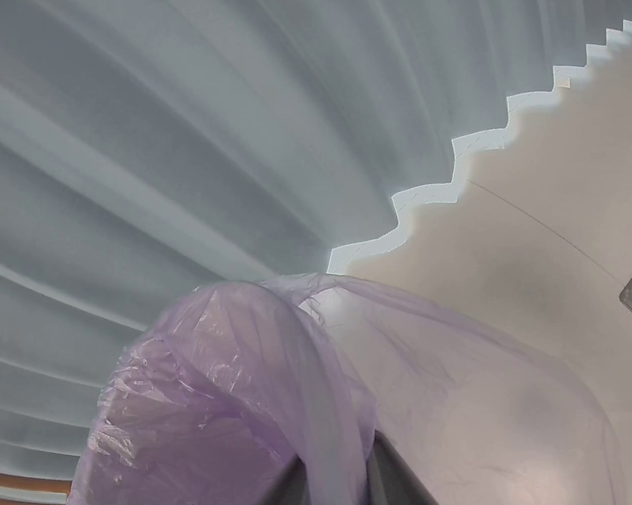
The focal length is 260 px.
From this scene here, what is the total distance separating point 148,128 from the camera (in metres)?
0.32

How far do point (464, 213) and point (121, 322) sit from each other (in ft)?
2.24

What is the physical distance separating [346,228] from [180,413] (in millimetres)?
468

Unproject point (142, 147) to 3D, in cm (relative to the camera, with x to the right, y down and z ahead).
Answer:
(-22.9, -14.5, 31.1)

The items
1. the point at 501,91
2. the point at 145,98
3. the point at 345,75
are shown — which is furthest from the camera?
the point at 501,91

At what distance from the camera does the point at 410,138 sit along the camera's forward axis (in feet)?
1.55

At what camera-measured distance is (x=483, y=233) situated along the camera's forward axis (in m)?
0.46

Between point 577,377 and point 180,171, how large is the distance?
2.156 feet

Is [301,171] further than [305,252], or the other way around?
[305,252]

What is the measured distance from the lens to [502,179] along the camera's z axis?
0.48m

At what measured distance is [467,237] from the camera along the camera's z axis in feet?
1.56

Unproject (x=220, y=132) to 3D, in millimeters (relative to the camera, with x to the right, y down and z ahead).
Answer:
(-148, -188, 391)

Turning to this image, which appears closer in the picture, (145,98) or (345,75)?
(145,98)

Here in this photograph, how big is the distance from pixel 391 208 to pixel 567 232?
1.144 feet

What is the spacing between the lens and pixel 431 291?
0.47 meters

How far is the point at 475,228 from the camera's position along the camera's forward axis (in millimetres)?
472

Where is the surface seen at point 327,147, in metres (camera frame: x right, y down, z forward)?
(0.016, -0.161, 0.396)

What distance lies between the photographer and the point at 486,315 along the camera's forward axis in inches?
14.96

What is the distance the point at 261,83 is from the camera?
0.32 m

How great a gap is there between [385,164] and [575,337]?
477mm

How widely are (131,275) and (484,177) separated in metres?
0.72

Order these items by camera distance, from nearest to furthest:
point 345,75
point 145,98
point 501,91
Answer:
point 145,98, point 345,75, point 501,91
